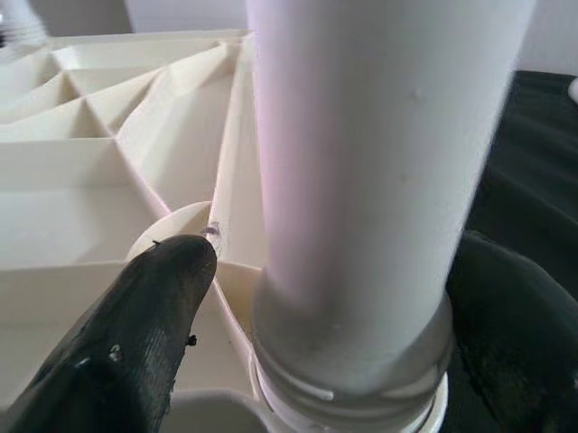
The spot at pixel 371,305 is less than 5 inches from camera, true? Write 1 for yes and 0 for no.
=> 1
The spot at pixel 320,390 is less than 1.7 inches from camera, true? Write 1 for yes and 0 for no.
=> 0
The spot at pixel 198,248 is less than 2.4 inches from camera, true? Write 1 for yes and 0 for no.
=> 0
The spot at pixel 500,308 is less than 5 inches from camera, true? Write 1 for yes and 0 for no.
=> 1
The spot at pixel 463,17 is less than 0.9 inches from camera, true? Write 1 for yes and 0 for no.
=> 0
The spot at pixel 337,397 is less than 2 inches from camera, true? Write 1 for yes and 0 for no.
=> 0
